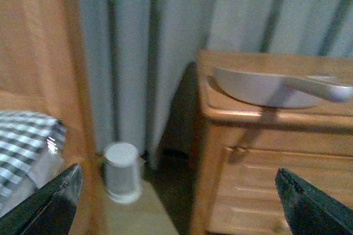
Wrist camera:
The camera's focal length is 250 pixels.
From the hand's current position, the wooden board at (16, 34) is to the left.
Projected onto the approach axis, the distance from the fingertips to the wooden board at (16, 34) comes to 30.1 cm.
